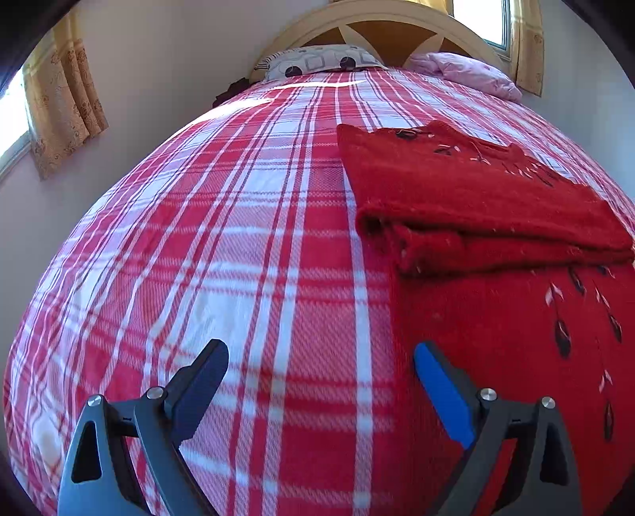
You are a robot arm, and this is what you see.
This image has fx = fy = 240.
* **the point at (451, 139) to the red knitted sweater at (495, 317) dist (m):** 0.25
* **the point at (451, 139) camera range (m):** 0.25
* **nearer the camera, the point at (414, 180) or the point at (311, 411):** point at (311, 411)
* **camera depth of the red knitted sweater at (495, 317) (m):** 0.11
